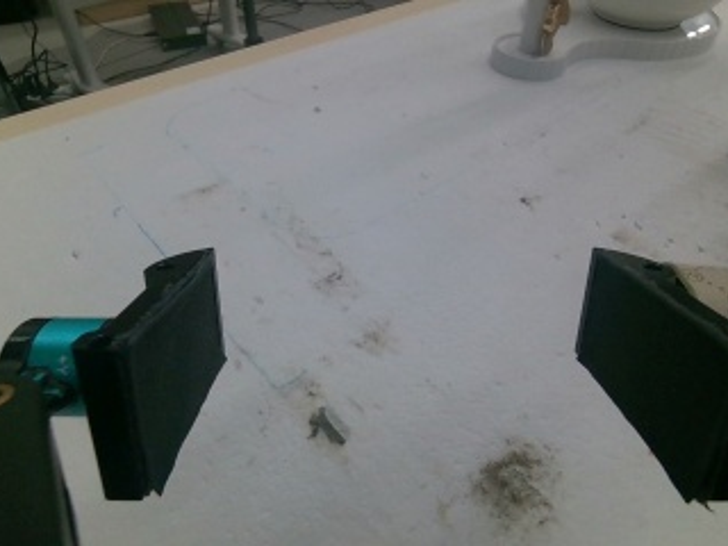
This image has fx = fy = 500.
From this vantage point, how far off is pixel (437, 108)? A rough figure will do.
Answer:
About 14 inches.
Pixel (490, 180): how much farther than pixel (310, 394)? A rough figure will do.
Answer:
About 4 inches.
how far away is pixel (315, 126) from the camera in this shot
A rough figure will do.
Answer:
About 13 inches.
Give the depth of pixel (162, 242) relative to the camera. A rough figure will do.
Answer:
About 10 inches.
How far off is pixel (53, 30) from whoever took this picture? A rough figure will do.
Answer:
About 72 inches.
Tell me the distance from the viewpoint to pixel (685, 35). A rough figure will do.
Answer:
About 16 inches.
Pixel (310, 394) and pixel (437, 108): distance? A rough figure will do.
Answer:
About 9 inches.
